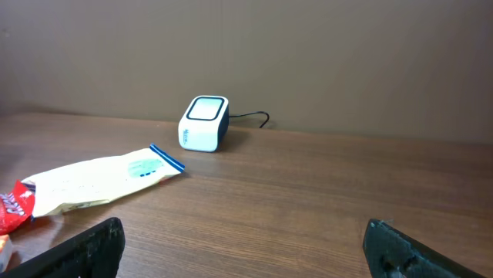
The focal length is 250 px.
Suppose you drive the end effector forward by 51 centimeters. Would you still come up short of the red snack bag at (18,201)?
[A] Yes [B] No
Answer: [B] No
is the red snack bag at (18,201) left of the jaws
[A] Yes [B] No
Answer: [A] Yes
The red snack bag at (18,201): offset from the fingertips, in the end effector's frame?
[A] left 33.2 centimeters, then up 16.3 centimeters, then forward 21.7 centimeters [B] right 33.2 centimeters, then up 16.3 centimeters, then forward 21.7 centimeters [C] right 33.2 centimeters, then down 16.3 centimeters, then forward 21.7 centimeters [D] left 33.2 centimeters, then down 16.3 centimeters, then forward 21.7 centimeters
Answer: [D] left 33.2 centimeters, then down 16.3 centimeters, then forward 21.7 centimeters
